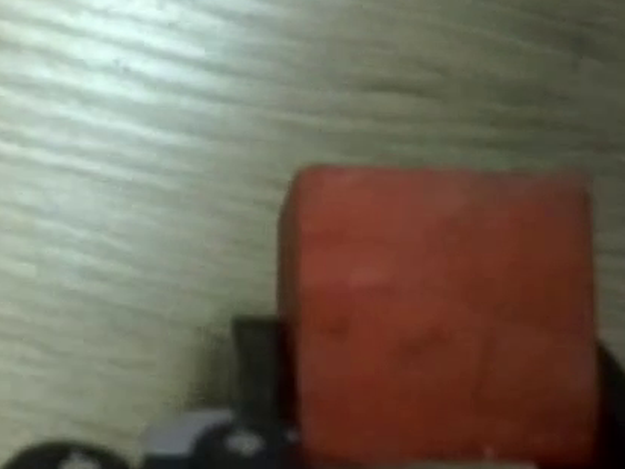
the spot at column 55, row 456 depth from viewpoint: 12 centimetres
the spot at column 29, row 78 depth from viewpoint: 23 centimetres
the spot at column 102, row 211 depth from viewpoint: 23 centimetres
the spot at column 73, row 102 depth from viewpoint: 23 centimetres
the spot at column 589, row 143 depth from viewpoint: 26 centimetres
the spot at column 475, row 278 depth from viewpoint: 16 centimetres
